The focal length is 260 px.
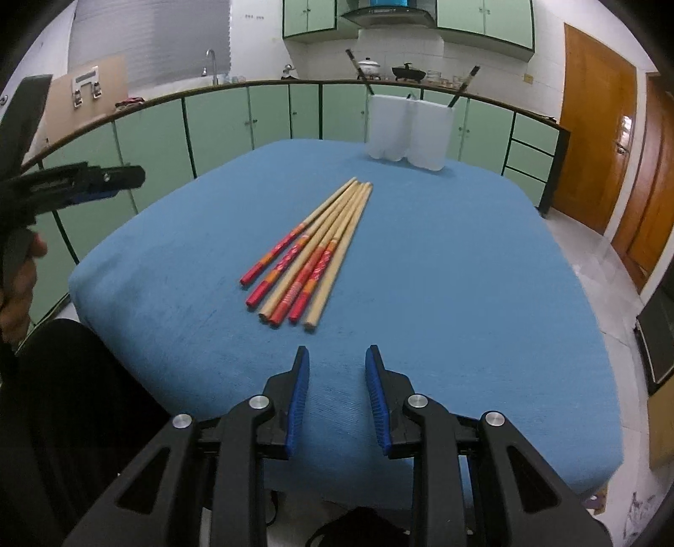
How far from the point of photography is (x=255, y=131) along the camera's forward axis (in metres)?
1.531

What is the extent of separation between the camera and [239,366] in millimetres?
130

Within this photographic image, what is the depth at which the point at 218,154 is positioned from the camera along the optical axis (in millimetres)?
1374

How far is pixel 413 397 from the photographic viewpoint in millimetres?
79

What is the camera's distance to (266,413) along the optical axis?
74 mm

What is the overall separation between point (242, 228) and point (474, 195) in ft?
1.042

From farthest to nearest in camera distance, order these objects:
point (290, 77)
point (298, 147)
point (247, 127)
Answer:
point (290, 77) → point (247, 127) → point (298, 147)

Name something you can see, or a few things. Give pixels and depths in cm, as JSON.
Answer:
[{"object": "white holder", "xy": [407, 131], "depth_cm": 37.8}, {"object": "chopsticks", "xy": [309, 258], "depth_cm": 20.1}]

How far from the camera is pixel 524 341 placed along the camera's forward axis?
0.141 meters

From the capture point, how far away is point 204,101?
42.71 inches

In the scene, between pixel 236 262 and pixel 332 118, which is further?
pixel 332 118

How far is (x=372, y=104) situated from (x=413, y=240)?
305 mm

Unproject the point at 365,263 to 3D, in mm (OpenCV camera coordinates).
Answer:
(22, -18, 199)

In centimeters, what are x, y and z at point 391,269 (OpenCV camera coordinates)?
(4.1, -1.3, 19.4)

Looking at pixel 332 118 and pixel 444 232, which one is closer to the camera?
pixel 444 232

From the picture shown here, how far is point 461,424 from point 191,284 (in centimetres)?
19.5

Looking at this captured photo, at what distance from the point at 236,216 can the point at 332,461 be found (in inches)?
9.84

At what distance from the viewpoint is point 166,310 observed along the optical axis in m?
0.158
